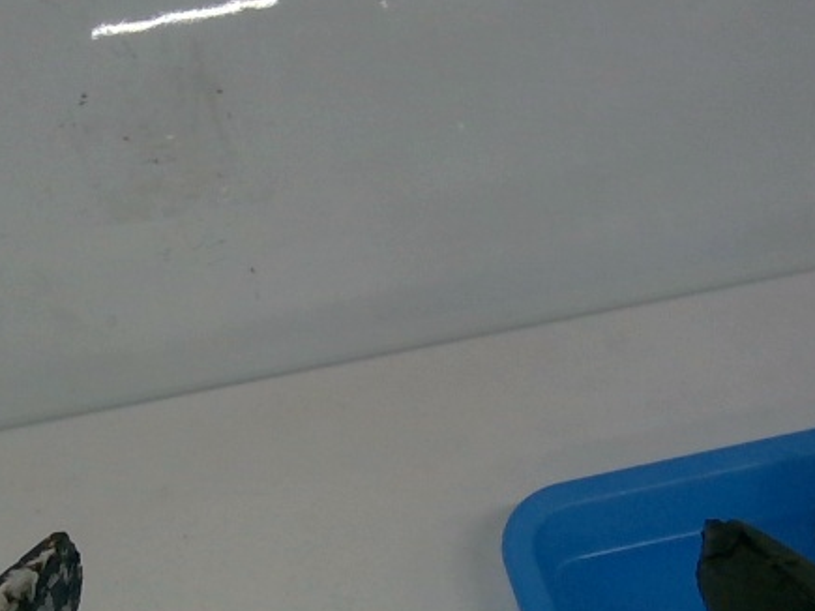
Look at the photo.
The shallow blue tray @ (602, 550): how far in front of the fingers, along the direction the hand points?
That'd be 18.7 centimetres.
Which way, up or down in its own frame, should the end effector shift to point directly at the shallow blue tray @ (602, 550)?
You'd move down.
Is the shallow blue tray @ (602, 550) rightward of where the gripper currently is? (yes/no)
Yes.
